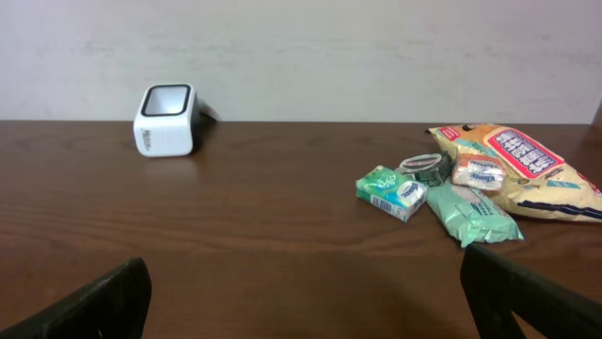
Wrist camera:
tool tip to the snack bag at [548, 192] along axis (m): 0.217
the green packet at [388, 188] left-right relation to gripper: right
lateral correction for the snack bag at [548, 192] (m): 0.270 to the right
